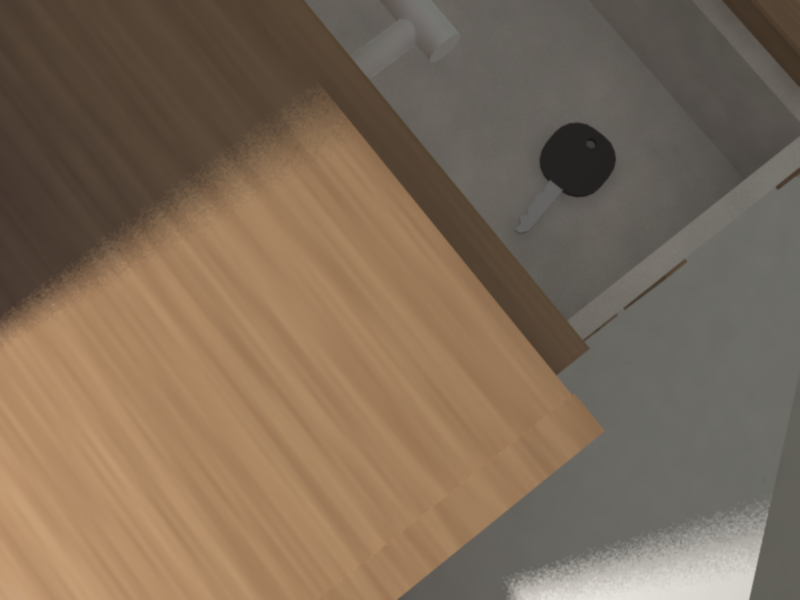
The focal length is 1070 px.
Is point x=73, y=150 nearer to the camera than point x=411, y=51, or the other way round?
Should be point x=73, y=150.
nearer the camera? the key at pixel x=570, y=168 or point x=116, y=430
Point x=116, y=430, by the look of it.
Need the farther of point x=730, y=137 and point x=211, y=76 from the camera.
point x=730, y=137
